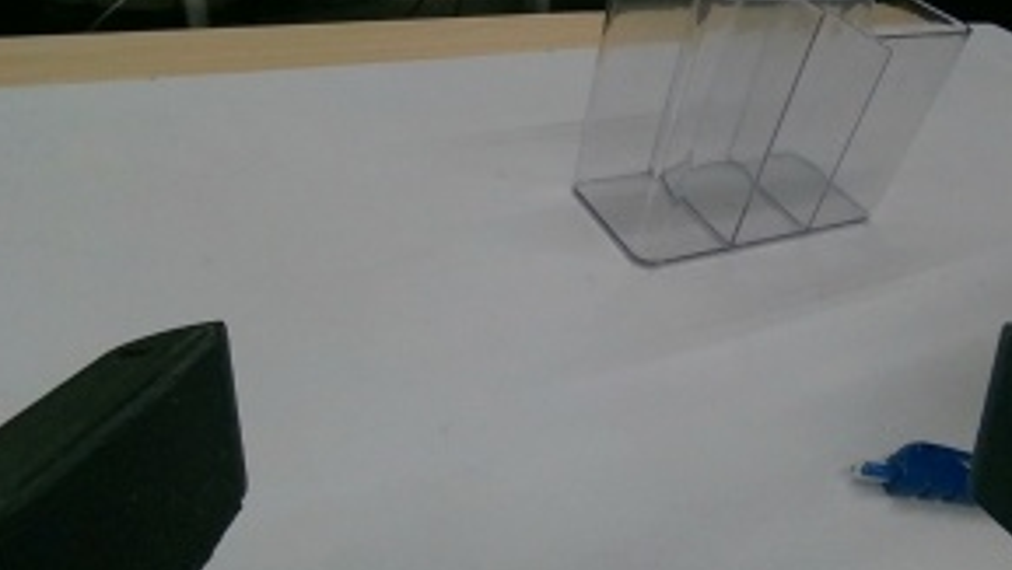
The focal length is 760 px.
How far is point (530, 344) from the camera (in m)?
0.25
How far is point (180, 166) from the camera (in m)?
0.29
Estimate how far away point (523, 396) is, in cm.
23.1
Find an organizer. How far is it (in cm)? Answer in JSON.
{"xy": [775, 61], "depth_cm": 24.5}
